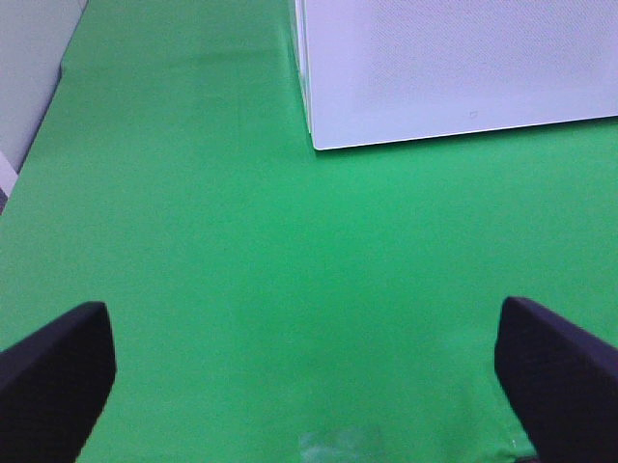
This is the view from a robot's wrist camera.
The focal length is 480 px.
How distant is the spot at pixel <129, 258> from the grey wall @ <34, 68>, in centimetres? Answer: 35.8 centimetres.
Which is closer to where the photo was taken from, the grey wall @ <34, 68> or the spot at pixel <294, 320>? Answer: The spot at pixel <294, 320>.
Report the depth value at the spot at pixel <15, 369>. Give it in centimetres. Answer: 8.4 centimetres.
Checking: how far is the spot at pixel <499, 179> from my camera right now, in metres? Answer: 0.492 metres.
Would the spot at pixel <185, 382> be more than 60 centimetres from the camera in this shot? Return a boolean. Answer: False
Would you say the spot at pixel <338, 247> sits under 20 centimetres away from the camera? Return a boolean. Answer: False
